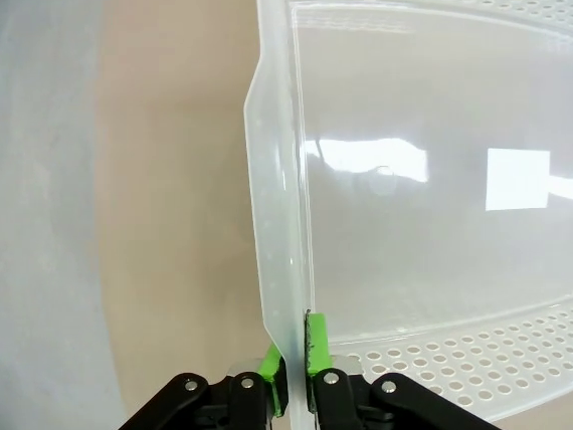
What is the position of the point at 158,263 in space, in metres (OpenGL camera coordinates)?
(-0.091, -0.034, -0.246)

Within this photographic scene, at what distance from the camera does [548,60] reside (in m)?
0.184

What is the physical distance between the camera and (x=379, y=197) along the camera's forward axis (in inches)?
8.34

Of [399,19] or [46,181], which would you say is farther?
[46,181]

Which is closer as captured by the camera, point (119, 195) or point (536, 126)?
point (536, 126)

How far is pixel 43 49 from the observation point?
31.3cm

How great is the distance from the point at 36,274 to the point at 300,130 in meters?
0.448

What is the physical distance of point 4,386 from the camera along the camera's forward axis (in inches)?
20.23

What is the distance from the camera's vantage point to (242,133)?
0.720ft

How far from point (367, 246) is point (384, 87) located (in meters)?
0.096

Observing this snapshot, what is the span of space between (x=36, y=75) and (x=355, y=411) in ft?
1.464

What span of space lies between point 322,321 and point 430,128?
136mm

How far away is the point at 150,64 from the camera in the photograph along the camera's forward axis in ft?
0.706

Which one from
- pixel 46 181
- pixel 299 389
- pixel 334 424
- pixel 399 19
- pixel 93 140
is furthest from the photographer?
pixel 46 181

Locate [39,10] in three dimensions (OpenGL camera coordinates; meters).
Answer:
(-0.279, 0.236, -0.298)

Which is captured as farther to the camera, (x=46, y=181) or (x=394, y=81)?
(x=46, y=181)

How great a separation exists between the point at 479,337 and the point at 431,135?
135 millimetres

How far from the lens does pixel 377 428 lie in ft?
0.299

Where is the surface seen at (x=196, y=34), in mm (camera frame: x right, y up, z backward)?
(-57, 115, -208)

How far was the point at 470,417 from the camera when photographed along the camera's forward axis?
0.075 m

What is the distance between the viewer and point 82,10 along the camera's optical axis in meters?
0.286

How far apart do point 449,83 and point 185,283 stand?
219 mm

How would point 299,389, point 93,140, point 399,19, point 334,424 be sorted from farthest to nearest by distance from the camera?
1. point 93,140
2. point 399,19
3. point 299,389
4. point 334,424
